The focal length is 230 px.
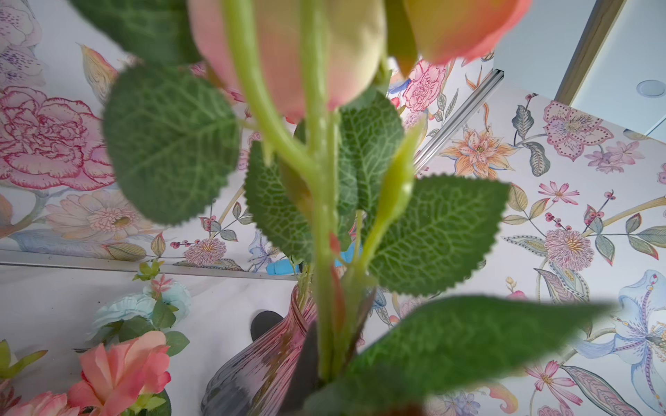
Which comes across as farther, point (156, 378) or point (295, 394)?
point (156, 378)

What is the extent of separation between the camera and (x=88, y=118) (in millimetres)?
294

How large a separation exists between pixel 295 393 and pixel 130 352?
27.5 centimetres

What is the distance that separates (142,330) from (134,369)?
81 millimetres

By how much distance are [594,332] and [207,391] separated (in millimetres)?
816

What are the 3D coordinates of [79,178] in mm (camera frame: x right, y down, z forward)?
(-348, -32, 324)

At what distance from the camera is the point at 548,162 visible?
2.191 ft

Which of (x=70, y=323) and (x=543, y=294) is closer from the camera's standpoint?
(x=70, y=323)

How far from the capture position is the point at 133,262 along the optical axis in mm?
442

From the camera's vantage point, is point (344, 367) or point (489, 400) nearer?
point (344, 367)

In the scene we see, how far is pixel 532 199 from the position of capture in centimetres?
66.3

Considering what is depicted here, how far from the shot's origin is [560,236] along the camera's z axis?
61.3cm

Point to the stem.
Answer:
(324,234)

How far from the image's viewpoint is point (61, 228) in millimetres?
348

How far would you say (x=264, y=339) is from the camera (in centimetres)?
32.3

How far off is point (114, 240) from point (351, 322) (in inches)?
19.63

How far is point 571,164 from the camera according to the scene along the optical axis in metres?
0.641

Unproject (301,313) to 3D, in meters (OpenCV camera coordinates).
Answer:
(-0.035, 0.131, 0.295)
